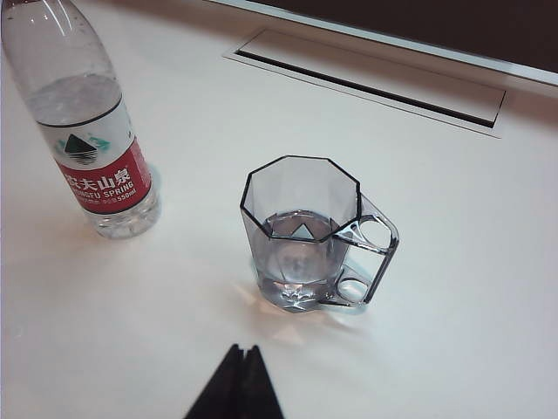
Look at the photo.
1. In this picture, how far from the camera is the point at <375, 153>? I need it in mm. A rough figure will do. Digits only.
443
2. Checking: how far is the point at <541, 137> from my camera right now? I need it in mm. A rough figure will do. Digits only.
462
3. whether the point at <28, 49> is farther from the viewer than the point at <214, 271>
no
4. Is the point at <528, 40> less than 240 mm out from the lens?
no
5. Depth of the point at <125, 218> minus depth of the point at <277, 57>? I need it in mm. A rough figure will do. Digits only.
-245
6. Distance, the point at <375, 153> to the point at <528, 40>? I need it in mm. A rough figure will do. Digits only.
273
